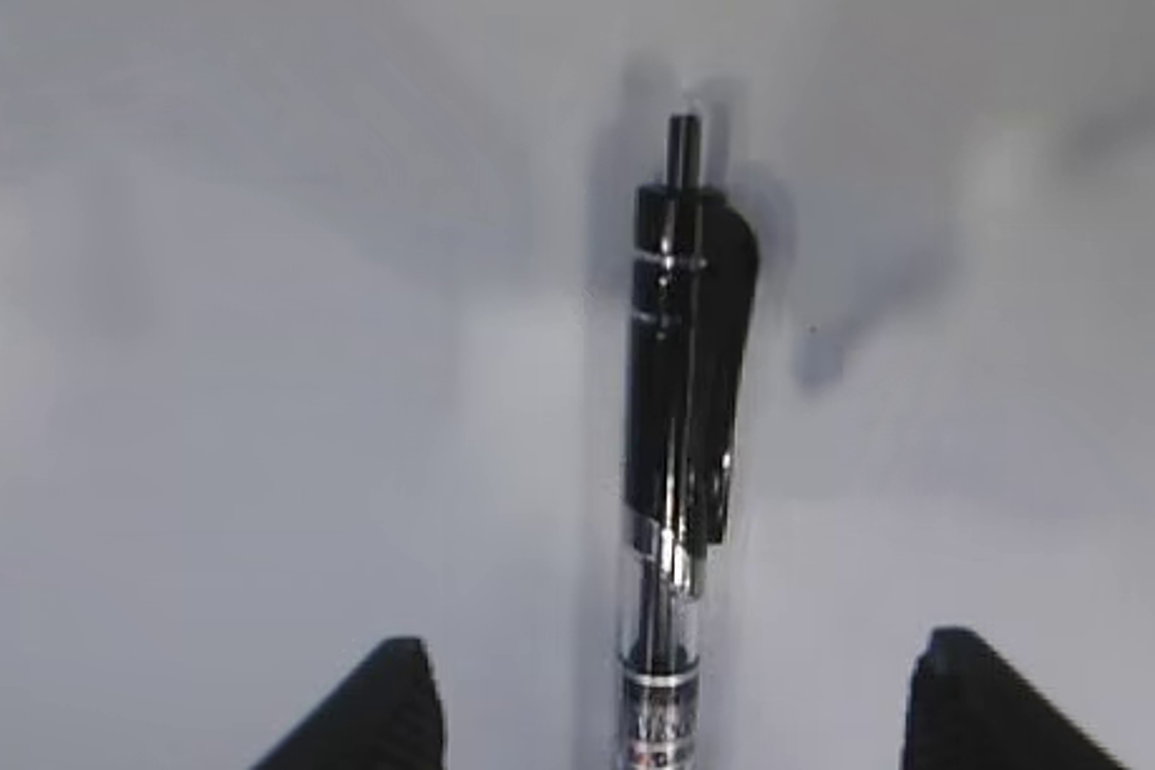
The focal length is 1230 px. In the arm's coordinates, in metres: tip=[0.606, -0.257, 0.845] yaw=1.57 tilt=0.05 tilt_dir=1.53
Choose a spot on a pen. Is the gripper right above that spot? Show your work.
Pen: pixel (675, 612)
Going straight down, the gripper lands at: (644, 469)
Gap right in the image ≈ 0.005 m
Gap up in the image ≈ -0.022 m
Image right, in the arm's axes = (cos(yaw), sin(yaw)) = (cos(1.57), sin(1.57)) = (0.001, 1.000)
Image up, in the arm's axes = (-sin(yaw), cos(yaw)) = (-1.000, 0.001)
Move = gap right · image right + gap up · image up = 0.005 · (0.001, 1.000) + (-0.022) · (-1.000, 0.001) = (0.022, 0.005) m
Target = tip + move = (0.606, -0.257) + (0.022, 0.005) = (0.628, -0.252) m
Distance to move = √(0.022² + 0.005²) = 0.023 m
Lined up (within 0.02 m)? 0.023 ≥ 0.02, so no
